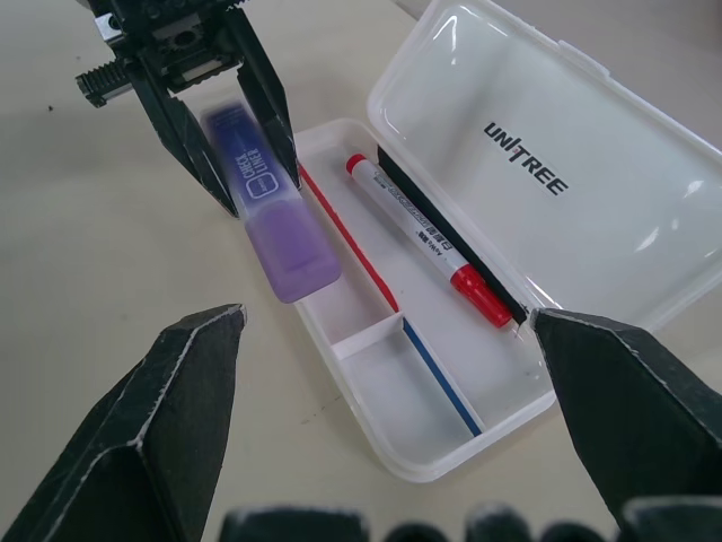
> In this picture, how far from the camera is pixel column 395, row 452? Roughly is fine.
Maybe 179mm.
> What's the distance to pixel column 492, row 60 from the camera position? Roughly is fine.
About 224mm from the camera.
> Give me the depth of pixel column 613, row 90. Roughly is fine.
About 187mm.
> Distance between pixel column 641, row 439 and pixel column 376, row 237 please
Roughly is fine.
Straight line: 180mm.
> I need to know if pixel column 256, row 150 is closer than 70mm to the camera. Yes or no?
No.
